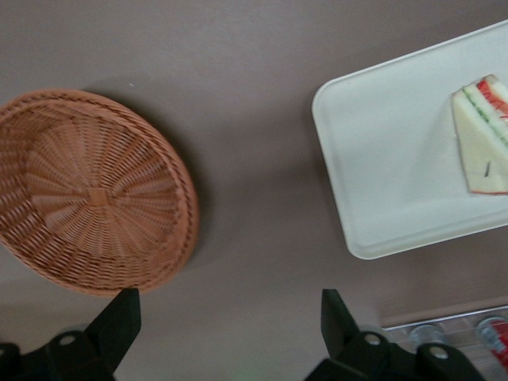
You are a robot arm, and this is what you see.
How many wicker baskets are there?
One
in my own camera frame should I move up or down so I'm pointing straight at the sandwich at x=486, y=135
up
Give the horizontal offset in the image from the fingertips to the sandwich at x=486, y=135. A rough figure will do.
right: 28 cm
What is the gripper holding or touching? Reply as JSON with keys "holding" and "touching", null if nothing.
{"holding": null, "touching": null}
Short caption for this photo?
Wicker basket beside a sandwich on a white tray
